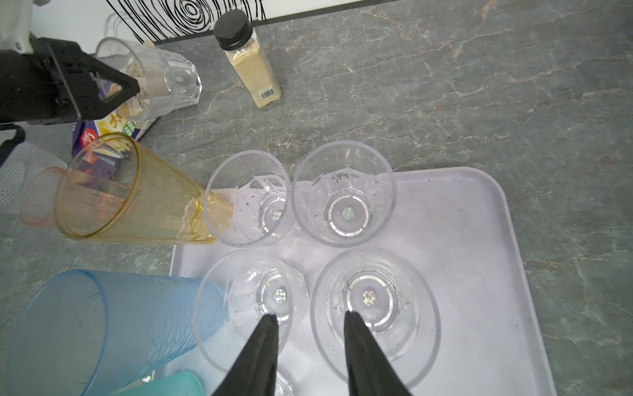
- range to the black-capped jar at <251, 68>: 27.7 cm
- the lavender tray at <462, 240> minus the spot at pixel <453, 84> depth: -5.2 cm
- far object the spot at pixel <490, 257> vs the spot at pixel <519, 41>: the spot at pixel <519, 41>
